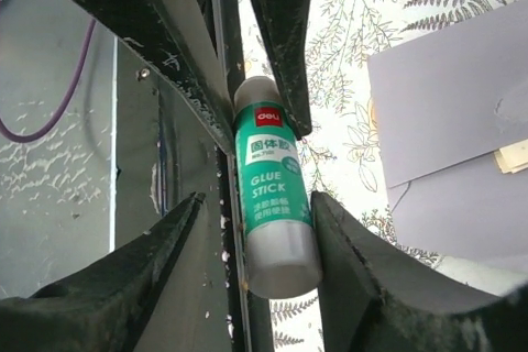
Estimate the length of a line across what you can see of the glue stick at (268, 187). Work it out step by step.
Actual span ≈ 1.8 cm
Opposite edges: (240, 192), (302, 182)
Apparent span = sqrt((302 - 240)^2 + (192 - 182)^2) = 63 px
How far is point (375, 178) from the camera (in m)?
0.299
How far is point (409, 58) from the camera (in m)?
0.308
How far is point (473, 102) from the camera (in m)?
0.277
